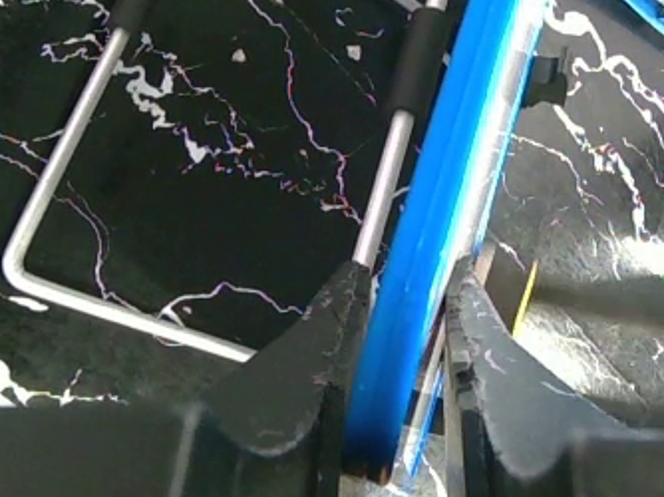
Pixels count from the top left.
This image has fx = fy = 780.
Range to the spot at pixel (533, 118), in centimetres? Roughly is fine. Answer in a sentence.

From the viewpoint of this photo, the spot at pixel (533, 118) is 34 centimetres away.

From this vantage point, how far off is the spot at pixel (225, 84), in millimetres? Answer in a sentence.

Looking through the camera, the spot at pixel (225, 84) is about 259 millimetres away.

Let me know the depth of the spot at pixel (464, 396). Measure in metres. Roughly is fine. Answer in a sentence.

Measured from the camera, the spot at pixel (464, 396) is 0.10 metres away.

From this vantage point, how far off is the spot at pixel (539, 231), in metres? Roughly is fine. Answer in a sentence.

Measured from the camera, the spot at pixel (539, 231) is 0.34 metres away.

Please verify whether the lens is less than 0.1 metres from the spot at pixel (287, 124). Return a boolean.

false

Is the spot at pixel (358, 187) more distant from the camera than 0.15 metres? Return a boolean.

true

